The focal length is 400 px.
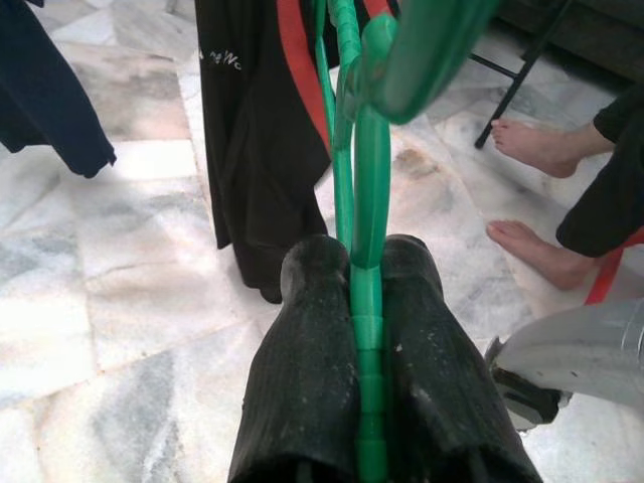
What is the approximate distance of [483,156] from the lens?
1.073 metres

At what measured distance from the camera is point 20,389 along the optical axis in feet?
2.373

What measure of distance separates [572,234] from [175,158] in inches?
34.75

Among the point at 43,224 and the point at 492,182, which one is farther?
the point at 492,182

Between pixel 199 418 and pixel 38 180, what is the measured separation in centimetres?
64.0

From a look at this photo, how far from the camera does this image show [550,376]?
37.8 centimetres

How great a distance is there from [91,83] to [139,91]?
12.7 cm

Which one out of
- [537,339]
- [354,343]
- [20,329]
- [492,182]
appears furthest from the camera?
[492,182]

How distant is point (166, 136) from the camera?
3.227 feet

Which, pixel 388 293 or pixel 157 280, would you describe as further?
pixel 157 280

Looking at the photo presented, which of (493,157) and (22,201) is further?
(493,157)

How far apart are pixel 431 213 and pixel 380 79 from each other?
37.31 inches

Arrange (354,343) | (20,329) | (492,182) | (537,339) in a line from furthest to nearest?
1. (492,182)
2. (20,329)
3. (537,339)
4. (354,343)

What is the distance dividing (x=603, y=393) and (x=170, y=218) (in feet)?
2.684

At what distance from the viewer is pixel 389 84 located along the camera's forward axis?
7.2 cm

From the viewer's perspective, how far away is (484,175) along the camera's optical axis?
1.049 meters

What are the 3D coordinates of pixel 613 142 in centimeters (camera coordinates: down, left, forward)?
(-19.9, -56.9, 78.0)

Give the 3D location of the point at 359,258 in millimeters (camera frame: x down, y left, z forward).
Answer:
(3, -8, 79)

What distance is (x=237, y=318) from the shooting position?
0.825 metres

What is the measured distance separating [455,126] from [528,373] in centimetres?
85.0

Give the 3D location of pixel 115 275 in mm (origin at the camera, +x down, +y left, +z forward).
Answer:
(62, 422, 828)

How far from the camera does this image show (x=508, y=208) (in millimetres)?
1016

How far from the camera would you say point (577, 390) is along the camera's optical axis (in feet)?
1.198
